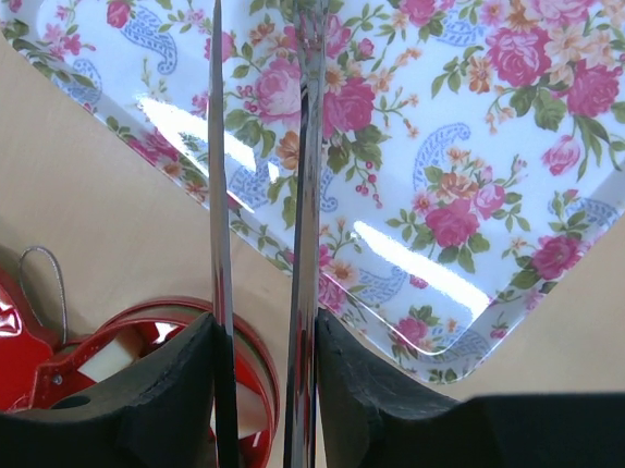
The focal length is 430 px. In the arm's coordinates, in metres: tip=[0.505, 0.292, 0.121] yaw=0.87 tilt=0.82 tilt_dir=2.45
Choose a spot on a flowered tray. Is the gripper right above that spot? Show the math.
Flowered tray: pixel (477, 113)
Where the gripper would land: (275, 292)
Gap right in the image ≈ 0.102 m
Gap up in the image ≈ 0.089 m
Image right, in the arm's axes = (cos(yaw), sin(yaw)) = (cos(0.87), sin(0.87)) = (0.645, 0.764)
Image up, in the arm's axes = (-sin(yaw), cos(yaw)) = (-0.764, 0.645)
Move = gap right × image right + gap up × image up = 0.102 × (0.645, 0.764) + 0.089 × (-0.764, 0.645) = (-0.002, 0.135) m
New position = tip + move = (0.505, 0.292) + (-0.002, 0.135) = (0.503, 0.427) m
Distance to move = √((-0.002)² + 0.135²) = 0.135 m
Lined up (within 0.02 m)? 0.135 ≥ 0.02, so no
